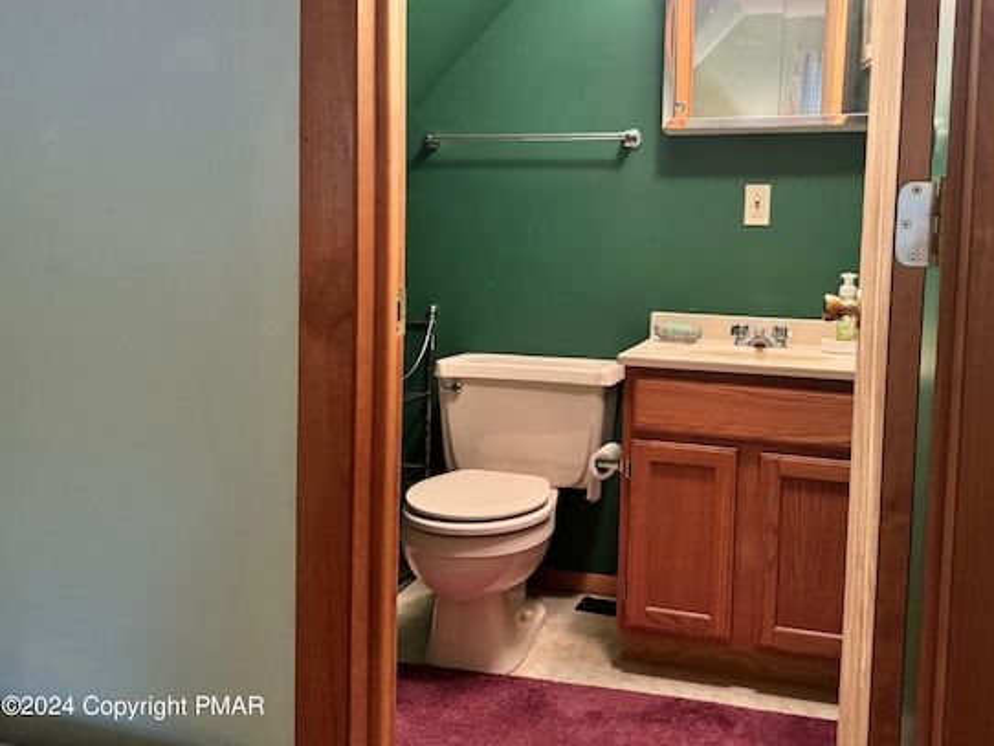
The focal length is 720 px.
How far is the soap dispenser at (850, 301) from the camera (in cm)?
204.5
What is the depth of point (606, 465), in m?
2.109
